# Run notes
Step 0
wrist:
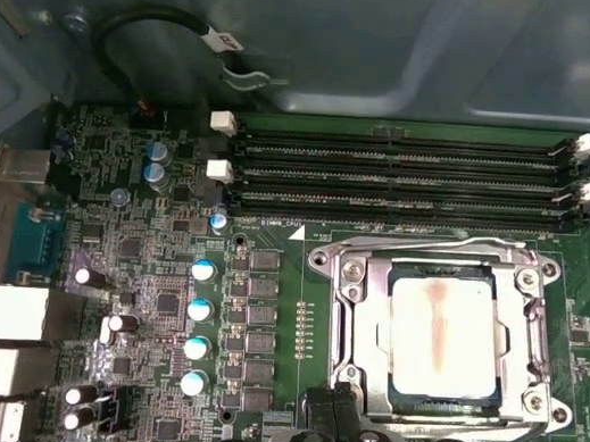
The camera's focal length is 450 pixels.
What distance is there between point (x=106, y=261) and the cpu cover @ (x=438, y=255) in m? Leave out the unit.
0.131
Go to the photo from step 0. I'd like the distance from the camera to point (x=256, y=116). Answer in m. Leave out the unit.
0.193
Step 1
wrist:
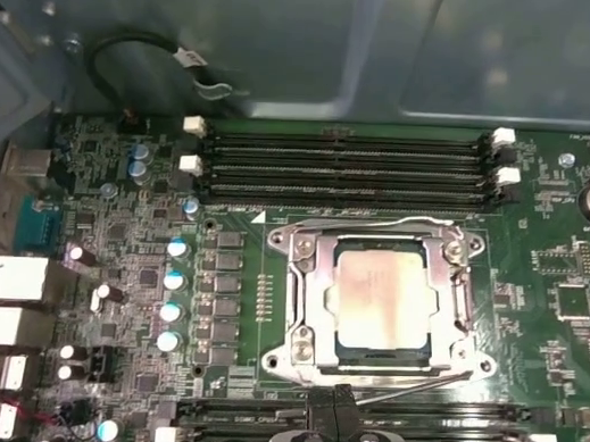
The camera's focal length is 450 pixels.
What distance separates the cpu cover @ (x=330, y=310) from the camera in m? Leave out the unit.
0.196
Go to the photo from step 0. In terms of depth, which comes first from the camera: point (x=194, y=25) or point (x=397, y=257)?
point (x=194, y=25)
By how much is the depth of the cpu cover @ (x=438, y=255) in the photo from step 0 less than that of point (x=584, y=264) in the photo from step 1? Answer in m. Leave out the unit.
0.034
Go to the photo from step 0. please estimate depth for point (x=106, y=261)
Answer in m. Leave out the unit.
0.177
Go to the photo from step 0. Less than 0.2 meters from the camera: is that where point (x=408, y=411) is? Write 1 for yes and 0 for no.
1
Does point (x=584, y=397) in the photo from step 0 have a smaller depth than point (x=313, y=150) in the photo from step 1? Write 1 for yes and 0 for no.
1
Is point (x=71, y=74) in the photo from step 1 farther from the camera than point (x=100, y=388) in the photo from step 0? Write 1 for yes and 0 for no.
1
